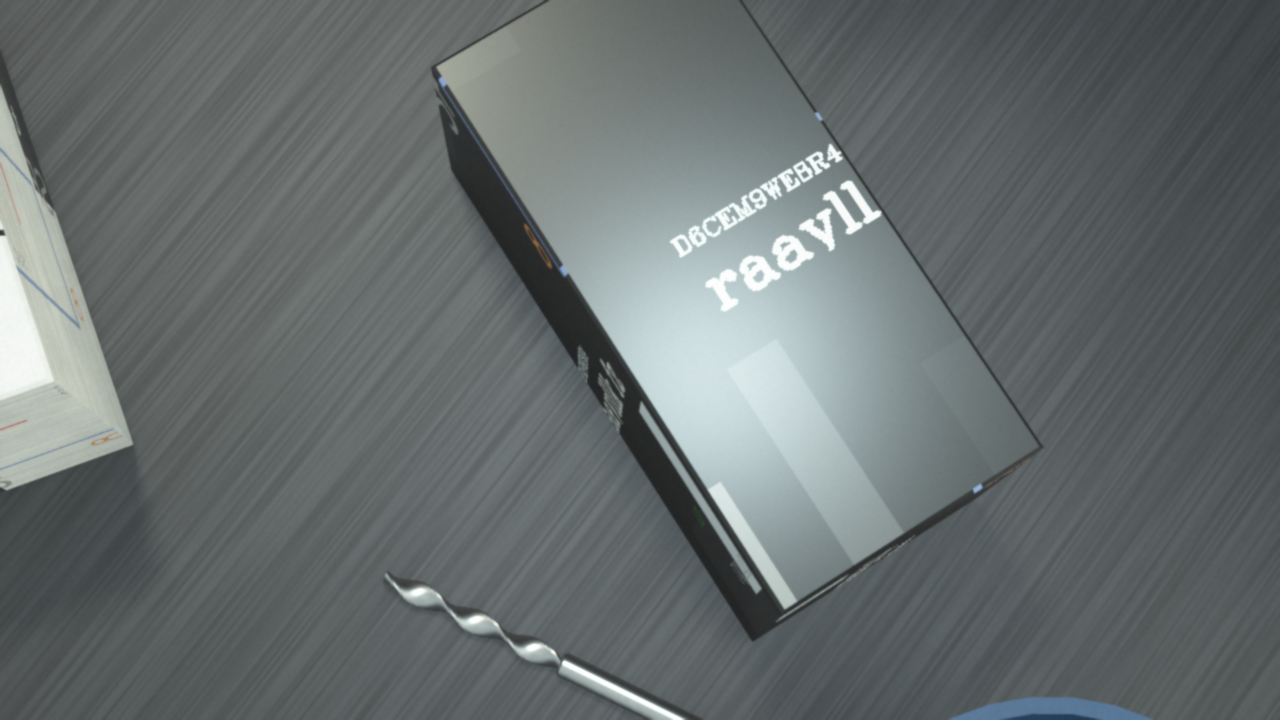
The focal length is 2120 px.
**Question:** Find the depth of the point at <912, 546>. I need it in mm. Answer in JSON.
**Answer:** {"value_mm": 471}

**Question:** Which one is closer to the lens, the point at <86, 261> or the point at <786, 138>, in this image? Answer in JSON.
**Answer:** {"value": "point at <786, 138>"}

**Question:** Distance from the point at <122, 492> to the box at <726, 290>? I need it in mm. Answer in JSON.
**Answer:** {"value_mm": 151}

